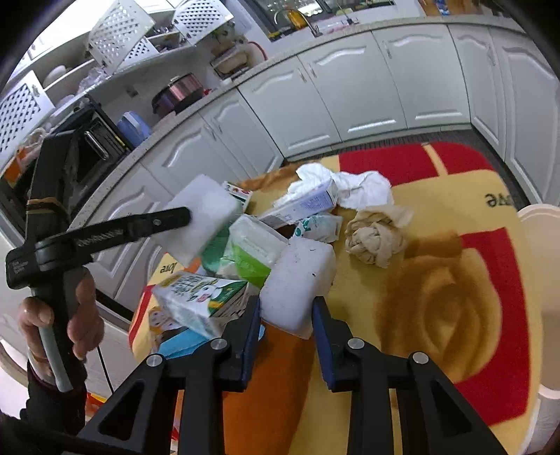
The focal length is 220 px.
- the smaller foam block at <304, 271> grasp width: 3.9 centimeters
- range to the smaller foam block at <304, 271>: 13.2 centimeters
